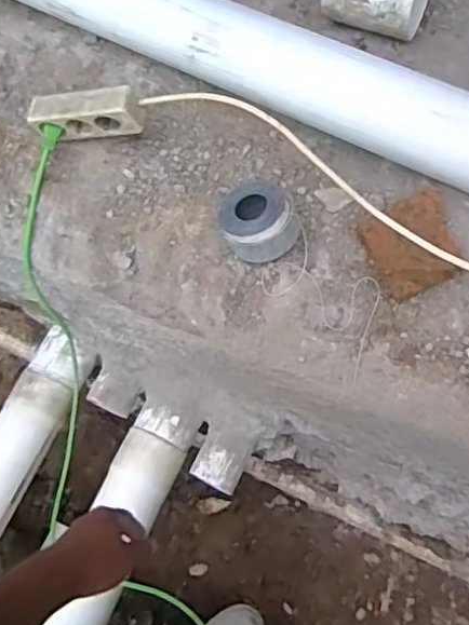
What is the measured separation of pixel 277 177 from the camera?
0.85m

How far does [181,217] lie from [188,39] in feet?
0.78

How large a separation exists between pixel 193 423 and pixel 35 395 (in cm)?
31.1

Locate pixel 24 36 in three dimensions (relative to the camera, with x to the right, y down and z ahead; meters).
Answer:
(-0.336, -0.450, 0.954)

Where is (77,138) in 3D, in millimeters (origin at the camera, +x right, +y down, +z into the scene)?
(-222, -254, 863)

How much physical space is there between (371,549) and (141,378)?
2.394 ft

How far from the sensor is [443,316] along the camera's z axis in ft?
2.48

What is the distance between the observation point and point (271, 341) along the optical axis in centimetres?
79.2

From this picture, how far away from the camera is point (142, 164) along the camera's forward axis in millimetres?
864

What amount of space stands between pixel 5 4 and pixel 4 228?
41.2 cm

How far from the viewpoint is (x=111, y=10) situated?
82.9cm

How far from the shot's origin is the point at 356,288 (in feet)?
2.54

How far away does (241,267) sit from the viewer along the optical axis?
0.80 metres

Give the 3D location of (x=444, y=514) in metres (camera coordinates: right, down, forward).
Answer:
(0.393, 0.362, 1.180)

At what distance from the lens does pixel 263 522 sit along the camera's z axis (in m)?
1.56

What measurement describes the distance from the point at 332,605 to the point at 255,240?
3.567 feet

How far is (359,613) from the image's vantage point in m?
1.50
